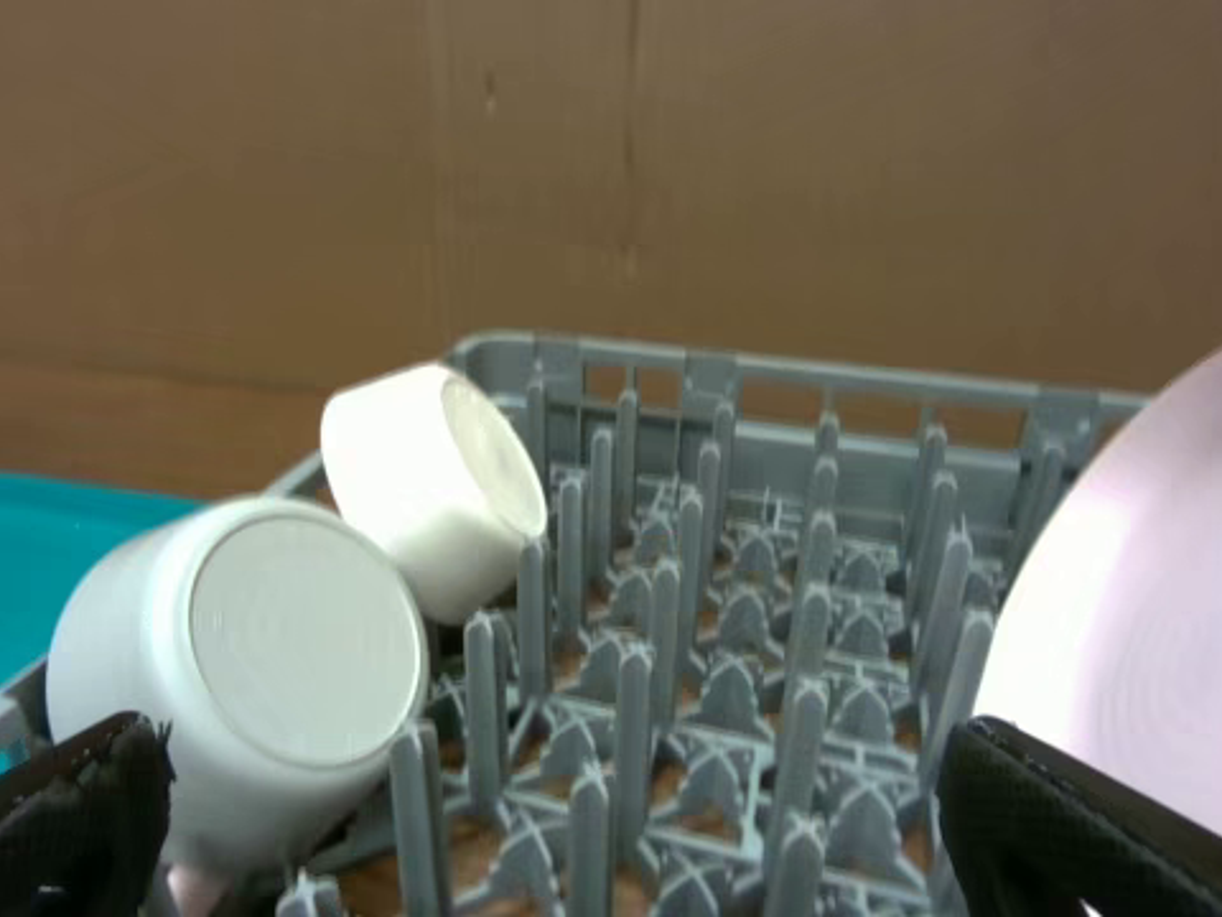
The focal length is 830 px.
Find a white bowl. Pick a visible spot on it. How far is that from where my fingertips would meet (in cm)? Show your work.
Where the fingertips would meet: at (551, 757), depth ≈ 9.5 cm
White bowl: at (268, 648), depth ≈ 24.3 cm
Forward = object depth - fingertip depth = 24.3 - 9.5 = 14.8 cm
Right of the fingertips ≈ -8.4 cm
Down from the fingertips ≈ 2.2 cm
Distance = √(forward² + right² + down²) = √(14.8² + (-8.4)² + 2.2²) = 17.2 cm
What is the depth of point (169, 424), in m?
0.660
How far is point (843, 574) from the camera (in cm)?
42.8
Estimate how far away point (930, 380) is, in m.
0.453
